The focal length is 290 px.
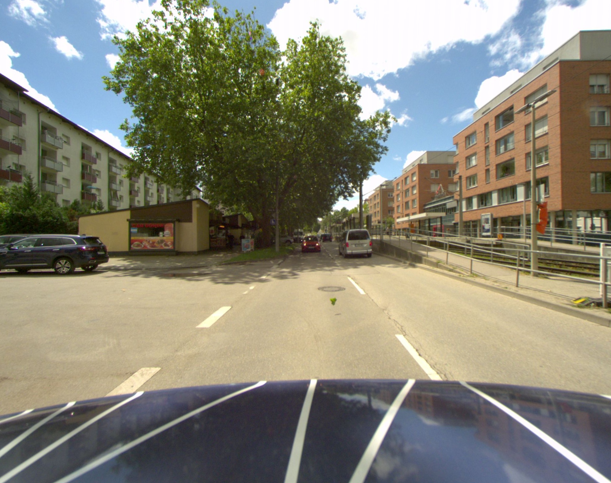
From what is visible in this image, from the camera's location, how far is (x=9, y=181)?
27.7m

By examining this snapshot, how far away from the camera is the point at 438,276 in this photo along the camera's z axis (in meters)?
9.96

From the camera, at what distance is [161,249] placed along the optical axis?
21380 mm

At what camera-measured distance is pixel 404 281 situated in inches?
374

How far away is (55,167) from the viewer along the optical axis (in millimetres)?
34949

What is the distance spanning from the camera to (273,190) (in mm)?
26007

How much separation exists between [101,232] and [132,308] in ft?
58.8

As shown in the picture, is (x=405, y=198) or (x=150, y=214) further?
(x=405, y=198)

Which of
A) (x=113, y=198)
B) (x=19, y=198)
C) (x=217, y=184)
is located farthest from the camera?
(x=113, y=198)

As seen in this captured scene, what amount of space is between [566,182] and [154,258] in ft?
109

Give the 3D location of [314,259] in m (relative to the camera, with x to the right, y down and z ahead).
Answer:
(0.67, 1.18, 19.17)

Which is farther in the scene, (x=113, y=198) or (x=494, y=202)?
(x=113, y=198)

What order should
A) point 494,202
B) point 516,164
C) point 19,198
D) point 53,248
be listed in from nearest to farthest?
point 53,248 → point 19,198 → point 516,164 → point 494,202

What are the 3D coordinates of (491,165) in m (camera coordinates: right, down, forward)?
(21.93, -8.98, 33.20)

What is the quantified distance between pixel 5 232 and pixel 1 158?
592 inches

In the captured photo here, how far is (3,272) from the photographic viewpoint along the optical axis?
12.2 m

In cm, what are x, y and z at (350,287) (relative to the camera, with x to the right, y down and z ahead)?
(136, 138, 864)

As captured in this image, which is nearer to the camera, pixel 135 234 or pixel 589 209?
pixel 135 234

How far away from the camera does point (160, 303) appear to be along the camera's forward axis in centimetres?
743

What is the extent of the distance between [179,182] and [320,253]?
11892mm

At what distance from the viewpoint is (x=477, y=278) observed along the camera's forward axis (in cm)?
870

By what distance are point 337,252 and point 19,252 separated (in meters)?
18.8

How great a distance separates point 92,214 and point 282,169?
57.0 ft
